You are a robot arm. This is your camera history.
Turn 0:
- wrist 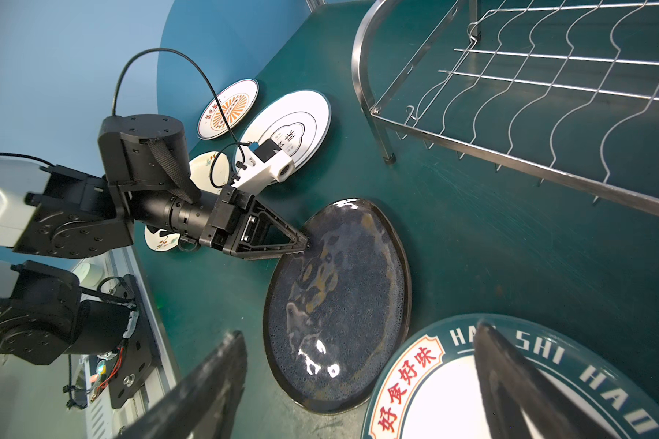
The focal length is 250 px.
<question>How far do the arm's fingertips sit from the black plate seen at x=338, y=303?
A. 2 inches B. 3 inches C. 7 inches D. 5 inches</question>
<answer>C. 7 inches</answer>
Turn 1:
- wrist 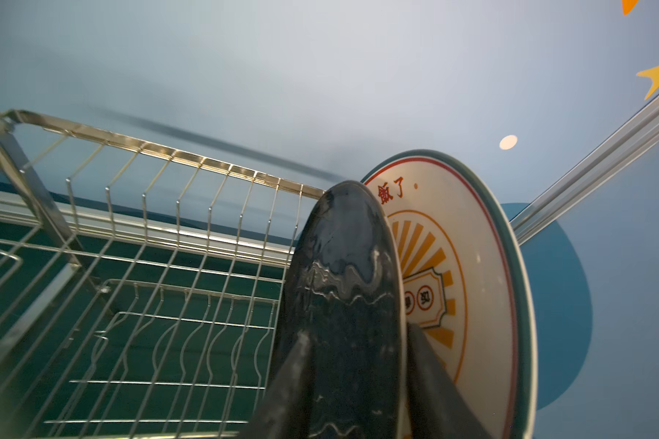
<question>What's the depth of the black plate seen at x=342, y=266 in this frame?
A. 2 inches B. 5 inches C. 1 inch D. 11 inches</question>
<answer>B. 5 inches</answer>
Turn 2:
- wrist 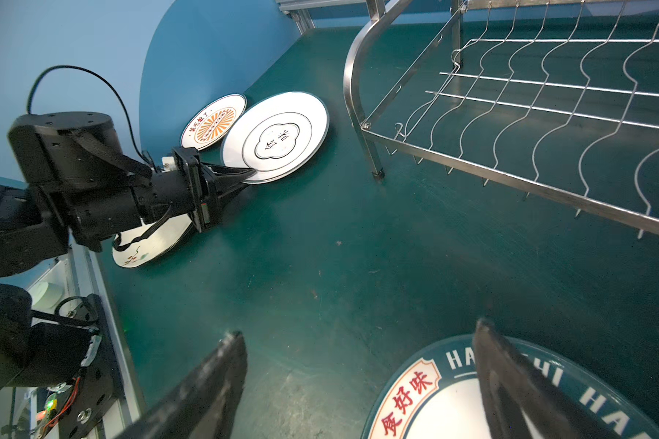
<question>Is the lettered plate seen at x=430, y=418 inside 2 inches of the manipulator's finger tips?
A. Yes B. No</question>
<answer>B. No</answer>
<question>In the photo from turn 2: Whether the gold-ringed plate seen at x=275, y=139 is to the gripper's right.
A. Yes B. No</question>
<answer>B. No</answer>
